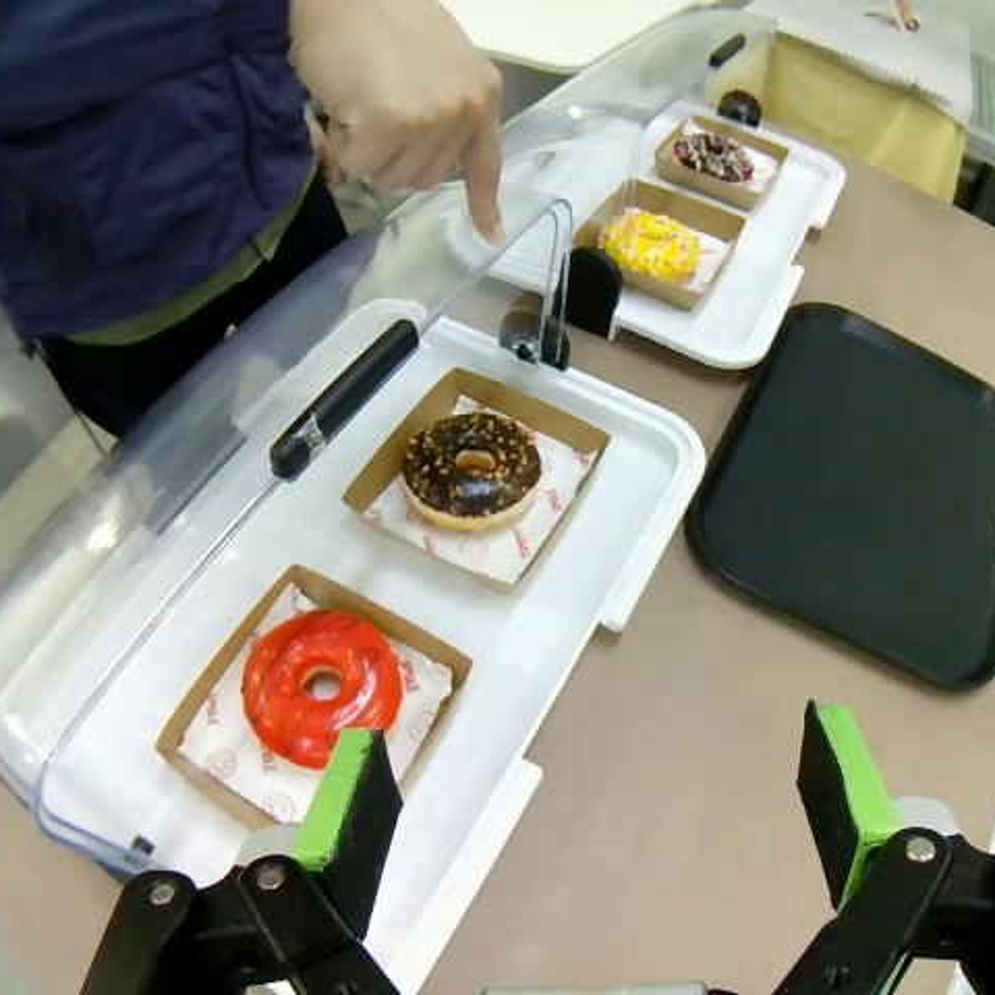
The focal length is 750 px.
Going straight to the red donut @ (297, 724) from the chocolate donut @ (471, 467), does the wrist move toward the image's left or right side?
Left
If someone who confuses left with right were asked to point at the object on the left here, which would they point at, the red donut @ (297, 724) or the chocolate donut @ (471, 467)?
The chocolate donut
